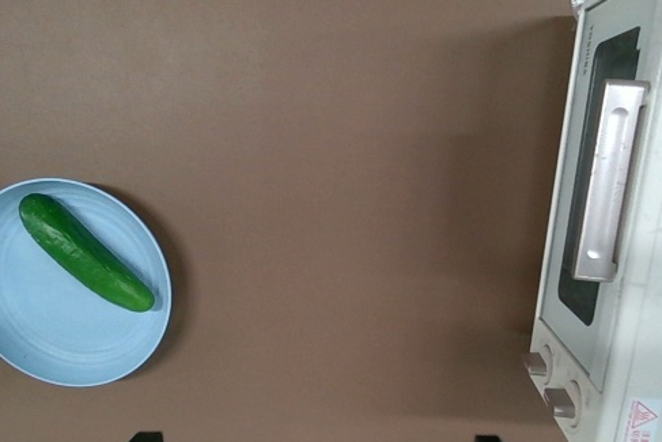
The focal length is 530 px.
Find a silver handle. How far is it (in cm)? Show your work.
Position in the image: (605, 178)
Endpoints: (590, 280), (627, 80)
Span in the image = sqrt((627 - 590)^2 + (280 - 80)^2) = 203 px
True span: about 13.3 cm
Distance = focal length * true span / span in the image = 530 * 13.3 / 203 = 34.7 cm
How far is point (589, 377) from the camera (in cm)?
39.3
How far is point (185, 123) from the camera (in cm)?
52.4
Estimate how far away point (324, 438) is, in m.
0.60
